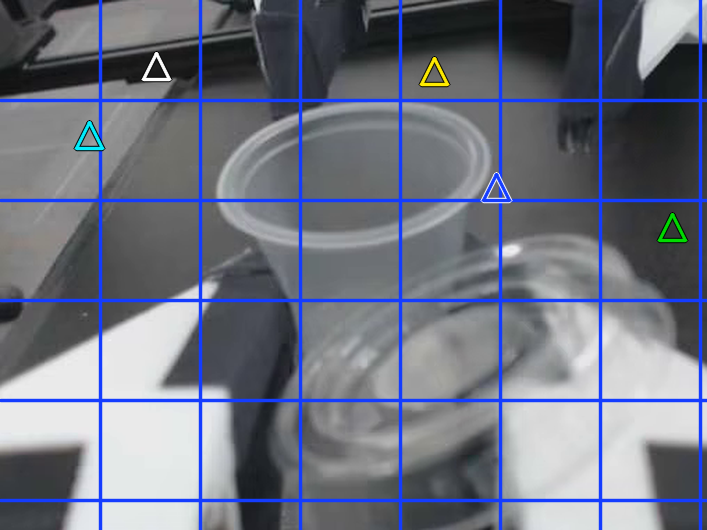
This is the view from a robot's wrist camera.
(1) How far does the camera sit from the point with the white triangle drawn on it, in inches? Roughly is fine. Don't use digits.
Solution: Twenty-five inches.
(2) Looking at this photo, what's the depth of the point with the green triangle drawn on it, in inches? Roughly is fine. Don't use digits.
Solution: Fifteen inches.
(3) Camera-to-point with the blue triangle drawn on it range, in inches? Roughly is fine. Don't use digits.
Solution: Seventeen inches.
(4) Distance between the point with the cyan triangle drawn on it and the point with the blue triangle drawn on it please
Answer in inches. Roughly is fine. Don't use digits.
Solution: Seventy-six inches.
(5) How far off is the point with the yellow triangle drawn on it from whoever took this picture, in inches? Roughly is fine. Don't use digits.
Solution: Twenty-two inches.
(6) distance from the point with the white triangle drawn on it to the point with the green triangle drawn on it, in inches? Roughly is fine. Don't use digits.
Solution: Sixteen inches.
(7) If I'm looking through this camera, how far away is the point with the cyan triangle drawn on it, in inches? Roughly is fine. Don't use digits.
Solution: Eighty-six inches.
